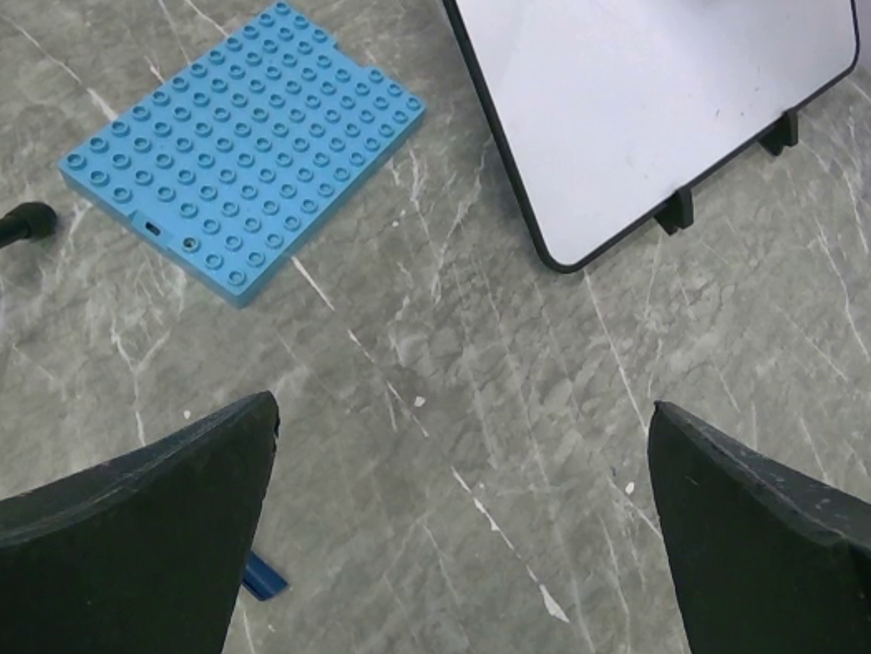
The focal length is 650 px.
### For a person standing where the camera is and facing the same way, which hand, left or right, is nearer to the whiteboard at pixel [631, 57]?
right

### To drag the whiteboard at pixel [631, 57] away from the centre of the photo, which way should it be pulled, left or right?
right

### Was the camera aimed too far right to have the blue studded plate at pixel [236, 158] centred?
yes

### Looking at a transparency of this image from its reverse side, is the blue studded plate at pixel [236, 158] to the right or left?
right

